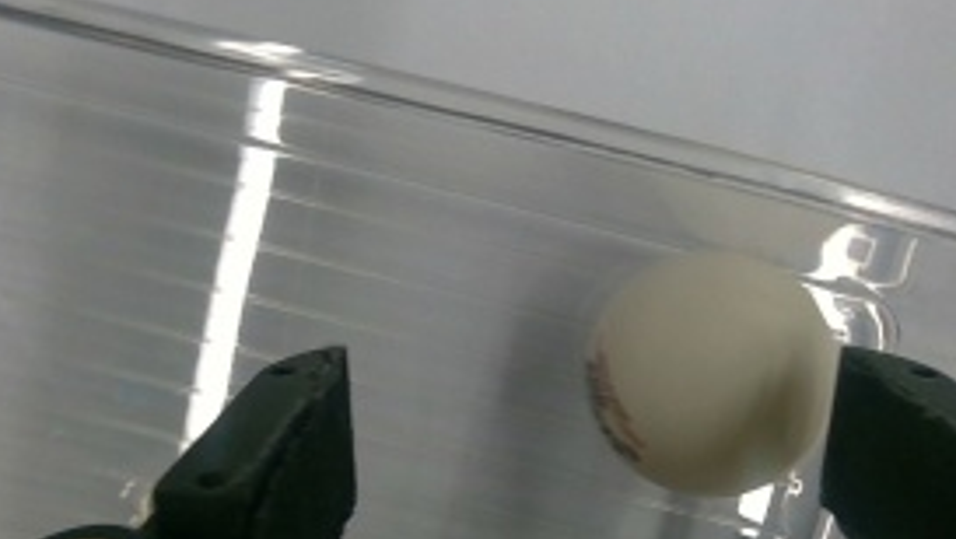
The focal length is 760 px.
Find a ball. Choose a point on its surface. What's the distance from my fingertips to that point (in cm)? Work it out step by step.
Where the fingertips would meet: pixel (590, 400), depth ~ 11.4 cm
Ball: pixel (702, 365), depth ~ 11.4 cm
Forward = object depth - fingertip depth = 11.4 - 11.4 = 0.0 cm
Right of the fingertips ~ 1.7 cm
Down from the fingertips ~ -0.5 cm
Total distance = sqrt(forward**2 + right**2 + down**2) = sqrt(0.0**2 + 1.7**2 + (-0.5)**2) = 1.8 cm
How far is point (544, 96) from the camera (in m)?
0.148
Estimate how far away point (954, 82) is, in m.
0.147
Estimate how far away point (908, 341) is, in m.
0.155
